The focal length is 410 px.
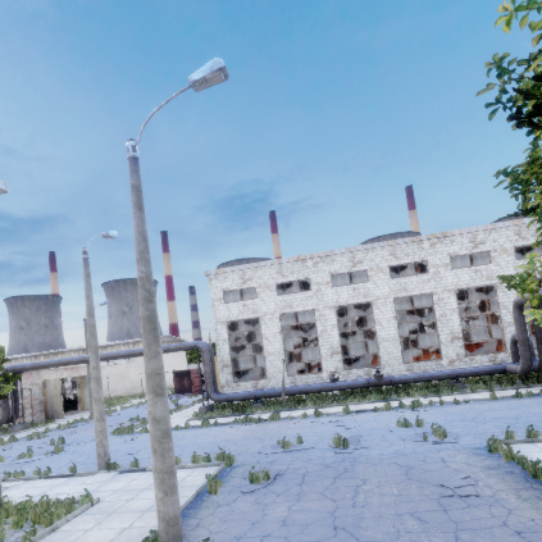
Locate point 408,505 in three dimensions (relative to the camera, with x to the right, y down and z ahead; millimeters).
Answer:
(3083, 5292, 8675)

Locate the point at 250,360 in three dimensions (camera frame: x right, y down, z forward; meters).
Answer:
(-2.30, 10.26, 44.88)

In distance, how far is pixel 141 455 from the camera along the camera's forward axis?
17121 millimetres

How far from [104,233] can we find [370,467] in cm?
1467

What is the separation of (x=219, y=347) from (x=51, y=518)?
23.8 meters

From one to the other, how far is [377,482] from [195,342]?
20801 mm

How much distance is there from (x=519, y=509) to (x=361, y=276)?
128ft

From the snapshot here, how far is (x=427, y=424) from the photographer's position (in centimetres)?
1675

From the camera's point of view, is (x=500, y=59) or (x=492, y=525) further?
(x=492, y=525)

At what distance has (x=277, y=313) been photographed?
3327 cm

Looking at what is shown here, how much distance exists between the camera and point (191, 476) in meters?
13.0

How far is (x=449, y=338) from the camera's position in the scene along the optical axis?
30773 mm

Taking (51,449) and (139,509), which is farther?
(51,449)

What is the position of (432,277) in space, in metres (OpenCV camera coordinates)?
(12.33, 0.72, 31.83)

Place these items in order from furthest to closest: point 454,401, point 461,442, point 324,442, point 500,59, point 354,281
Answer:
point 354,281, point 454,401, point 324,442, point 461,442, point 500,59

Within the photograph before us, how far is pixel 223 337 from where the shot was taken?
1325 inches

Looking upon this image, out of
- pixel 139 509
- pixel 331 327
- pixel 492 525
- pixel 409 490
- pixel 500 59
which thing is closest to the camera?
pixel 500 59

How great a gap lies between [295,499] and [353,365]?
2789 cm

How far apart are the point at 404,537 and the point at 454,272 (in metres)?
27.3

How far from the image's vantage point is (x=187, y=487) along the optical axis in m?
11.8

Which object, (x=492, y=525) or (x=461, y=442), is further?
(x=461, y=442)

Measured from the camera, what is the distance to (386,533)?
24.4 ft

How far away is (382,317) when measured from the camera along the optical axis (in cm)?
3187
